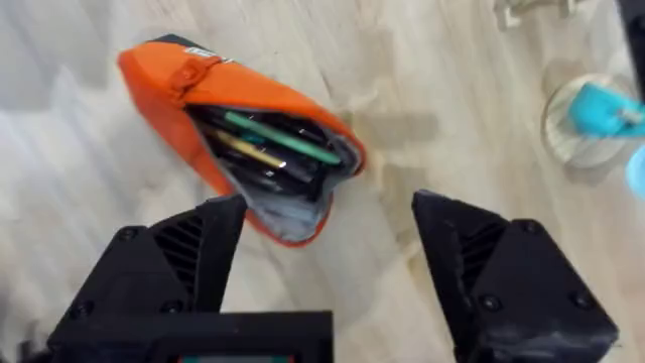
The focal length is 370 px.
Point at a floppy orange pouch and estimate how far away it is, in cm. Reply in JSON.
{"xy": [263, 142], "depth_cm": 35.0}
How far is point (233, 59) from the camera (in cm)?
36.3
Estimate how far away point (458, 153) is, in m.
0.402
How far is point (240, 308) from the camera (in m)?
0.415
